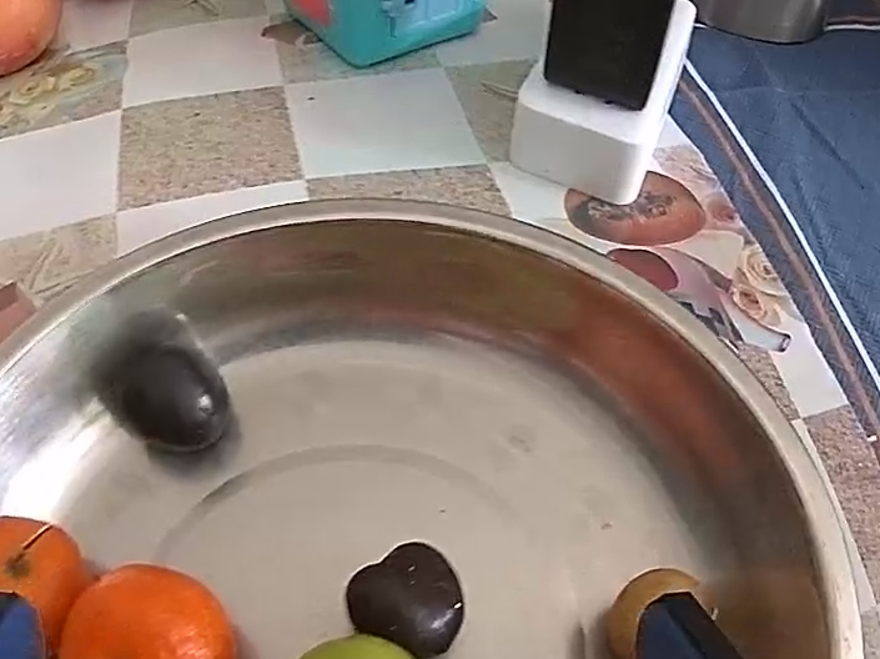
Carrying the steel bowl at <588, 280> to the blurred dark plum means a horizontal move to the left in the frame.
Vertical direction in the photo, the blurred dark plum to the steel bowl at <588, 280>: up.
